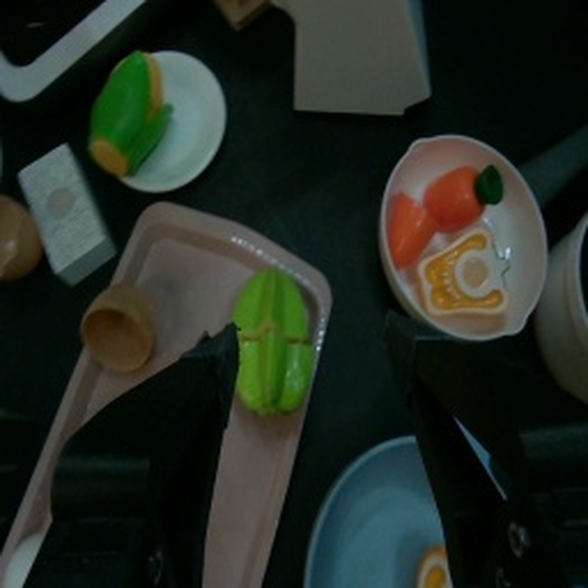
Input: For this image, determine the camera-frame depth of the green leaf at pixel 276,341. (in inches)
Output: ~9.2in
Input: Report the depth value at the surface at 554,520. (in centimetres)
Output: ~6.8cm
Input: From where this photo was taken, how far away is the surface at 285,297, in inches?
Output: ~9.9in
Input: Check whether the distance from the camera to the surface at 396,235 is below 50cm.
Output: yes
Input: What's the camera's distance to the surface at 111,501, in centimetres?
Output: ~6.9cm
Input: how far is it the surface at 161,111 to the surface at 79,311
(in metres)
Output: ~0.133m
